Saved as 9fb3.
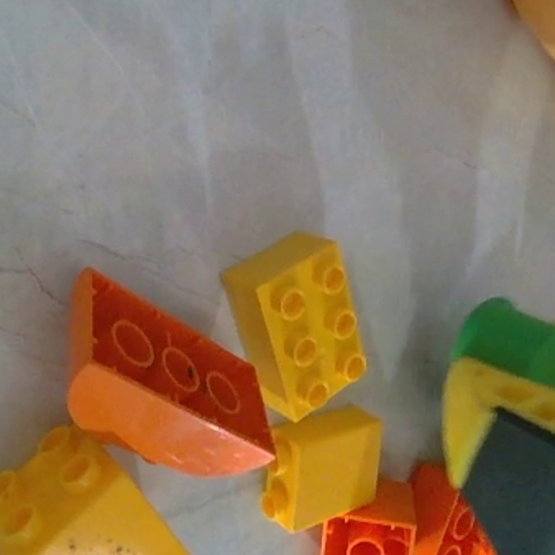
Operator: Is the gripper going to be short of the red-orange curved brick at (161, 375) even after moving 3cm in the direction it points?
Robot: Yep.
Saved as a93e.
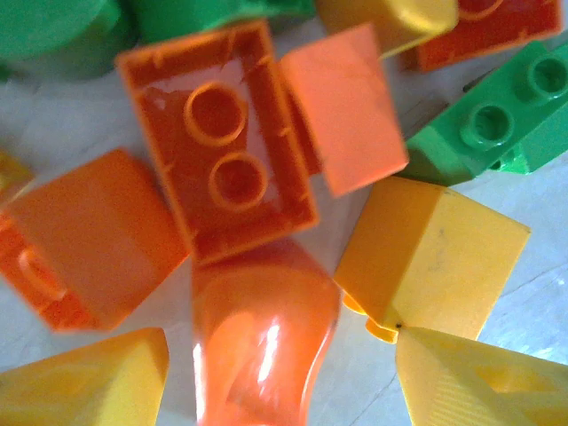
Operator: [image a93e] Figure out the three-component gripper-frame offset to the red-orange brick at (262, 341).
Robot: 0.4cm left, 1.4cm up and 1.2cm back.
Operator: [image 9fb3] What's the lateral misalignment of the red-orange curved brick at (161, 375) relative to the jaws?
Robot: 2.6cm left.
